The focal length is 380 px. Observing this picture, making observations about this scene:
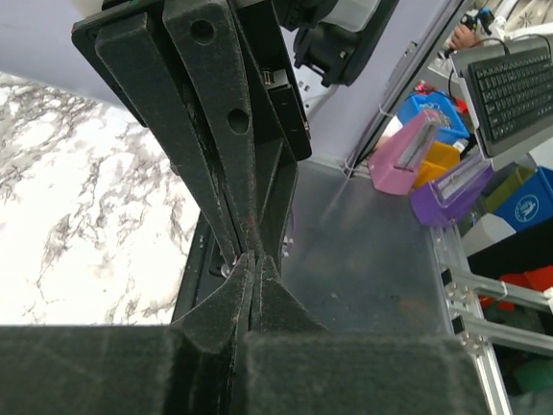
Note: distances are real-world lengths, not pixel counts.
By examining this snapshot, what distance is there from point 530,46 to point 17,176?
953 millimetres

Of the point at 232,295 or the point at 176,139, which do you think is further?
the point at 176,139

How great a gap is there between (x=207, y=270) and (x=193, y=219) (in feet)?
0.351

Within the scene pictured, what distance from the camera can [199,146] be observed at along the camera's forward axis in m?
0.147

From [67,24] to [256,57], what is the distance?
762 mm

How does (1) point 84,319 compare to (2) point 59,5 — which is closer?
(1) point 84,319

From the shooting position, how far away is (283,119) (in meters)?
0.181

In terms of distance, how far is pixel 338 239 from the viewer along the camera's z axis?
78.8cm

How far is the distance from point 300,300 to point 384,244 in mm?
265

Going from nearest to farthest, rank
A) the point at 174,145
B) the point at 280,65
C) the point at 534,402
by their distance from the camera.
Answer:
the point at 174,145 < the point at 280,65 < the point at 534,402

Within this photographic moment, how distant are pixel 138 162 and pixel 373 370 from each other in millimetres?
768

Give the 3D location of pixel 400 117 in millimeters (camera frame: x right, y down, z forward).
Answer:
(338, -243, 1027)

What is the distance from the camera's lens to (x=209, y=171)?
15.1cm

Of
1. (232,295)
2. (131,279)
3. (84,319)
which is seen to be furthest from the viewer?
(131,279)

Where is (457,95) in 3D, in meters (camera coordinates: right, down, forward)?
(0.362, -0.224, 0.756)

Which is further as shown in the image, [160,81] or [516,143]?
[516,143]

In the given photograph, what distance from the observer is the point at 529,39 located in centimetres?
71.5

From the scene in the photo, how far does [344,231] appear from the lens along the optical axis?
2.650 ft

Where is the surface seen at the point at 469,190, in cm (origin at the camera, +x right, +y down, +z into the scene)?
(43.0, -3.7, 83.5)

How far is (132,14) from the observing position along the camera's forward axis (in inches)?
5.09

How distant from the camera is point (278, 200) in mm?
189

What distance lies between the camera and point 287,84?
0.168 meters

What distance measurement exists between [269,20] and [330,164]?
0.786m
